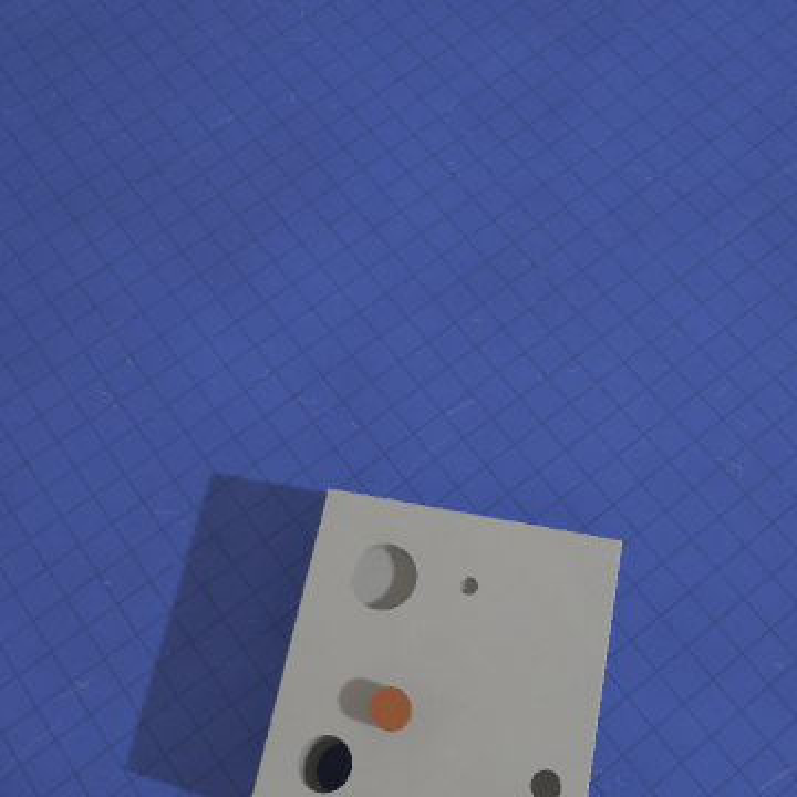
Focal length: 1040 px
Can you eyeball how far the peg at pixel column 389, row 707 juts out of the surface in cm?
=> 0.8
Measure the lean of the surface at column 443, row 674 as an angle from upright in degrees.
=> 90
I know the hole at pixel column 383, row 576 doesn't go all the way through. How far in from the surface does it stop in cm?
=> 0.6
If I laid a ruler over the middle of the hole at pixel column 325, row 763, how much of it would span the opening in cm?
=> 1.6
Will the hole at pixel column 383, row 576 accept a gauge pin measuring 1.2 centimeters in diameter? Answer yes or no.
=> Yes.
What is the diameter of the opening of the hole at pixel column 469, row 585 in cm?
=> 0.6
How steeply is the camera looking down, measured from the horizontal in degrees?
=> 67
